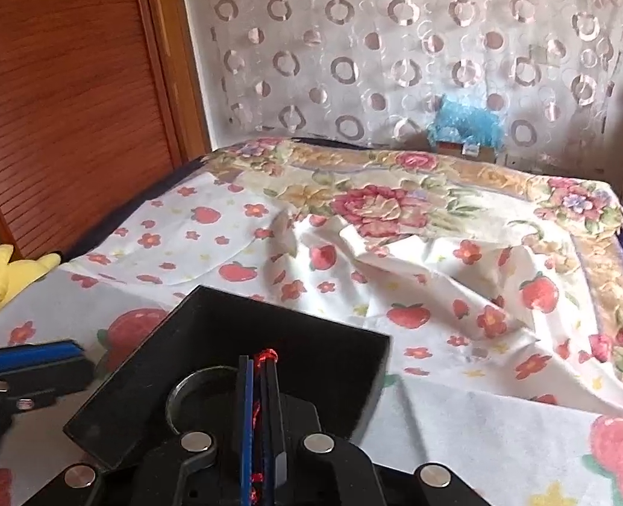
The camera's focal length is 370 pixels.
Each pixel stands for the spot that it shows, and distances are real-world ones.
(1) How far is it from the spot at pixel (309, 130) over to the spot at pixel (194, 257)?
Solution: Approx. 147 centimetres
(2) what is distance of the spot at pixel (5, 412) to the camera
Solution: Approx. 9 centimetres
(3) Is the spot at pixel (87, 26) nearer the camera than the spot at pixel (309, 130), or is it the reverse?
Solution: The spot at pixel (87, 26)
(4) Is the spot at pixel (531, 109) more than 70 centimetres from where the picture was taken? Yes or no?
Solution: Yes
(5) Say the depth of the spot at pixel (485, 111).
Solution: Approx. 164 centimetres
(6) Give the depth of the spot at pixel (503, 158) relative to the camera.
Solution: Approx. 169 centimetres
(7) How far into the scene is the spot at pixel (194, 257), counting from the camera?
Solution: Approx. 78 centimetres
